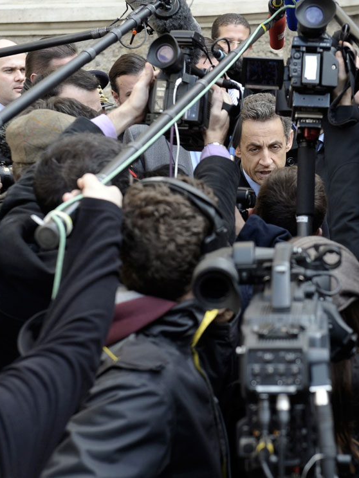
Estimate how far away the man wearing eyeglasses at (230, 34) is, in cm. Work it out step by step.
Edges: (211, 32), (250, 32)
True size ≈ 25.9 cm
Size in the image = 250 - 211 = 39 px
Focal length ≈ 840 px
Depth = focal length × true size / size in the image = 840 × 25.9 / 39 = 557.8 cm
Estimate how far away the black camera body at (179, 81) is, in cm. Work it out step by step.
Edges: (185, 30), (188, 150)
True size ≈ 36.9 cm
Size in the image = √((188 - 185)² + (150 - 30)²) = 120 px
Depth = focal length × true size / size in the image = 840 × 36.9 / 120 = 258.3 cm
